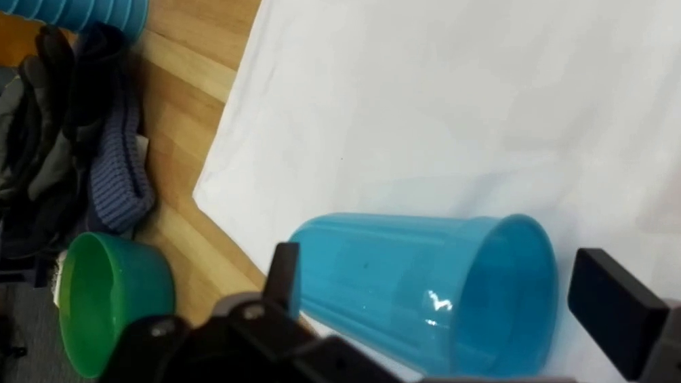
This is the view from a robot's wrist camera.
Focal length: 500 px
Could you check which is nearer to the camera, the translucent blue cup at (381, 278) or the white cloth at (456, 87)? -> translucent blue cup
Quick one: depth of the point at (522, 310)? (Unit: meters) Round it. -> 0.22
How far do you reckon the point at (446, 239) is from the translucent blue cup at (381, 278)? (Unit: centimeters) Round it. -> 3
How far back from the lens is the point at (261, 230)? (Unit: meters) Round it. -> 0.36
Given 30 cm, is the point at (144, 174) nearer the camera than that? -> No.
